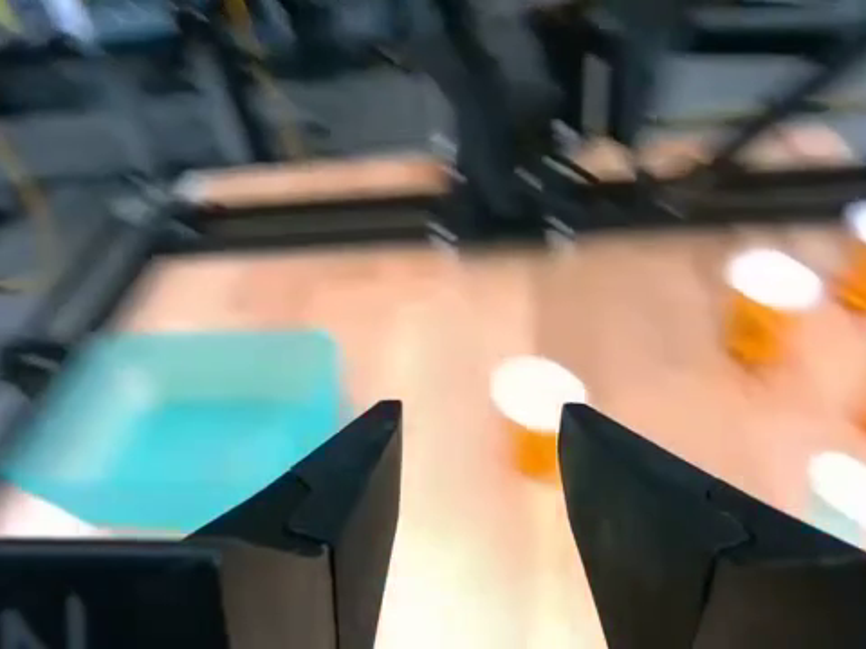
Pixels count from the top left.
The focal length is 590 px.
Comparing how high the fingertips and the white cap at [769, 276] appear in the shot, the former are lower.
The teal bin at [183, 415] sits 0.448 m from the camera.
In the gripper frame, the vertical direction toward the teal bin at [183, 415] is down.
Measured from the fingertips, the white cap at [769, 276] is 0.350 m away.
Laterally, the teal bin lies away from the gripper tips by 0.202 m left.
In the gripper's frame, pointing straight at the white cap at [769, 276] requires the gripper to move down.
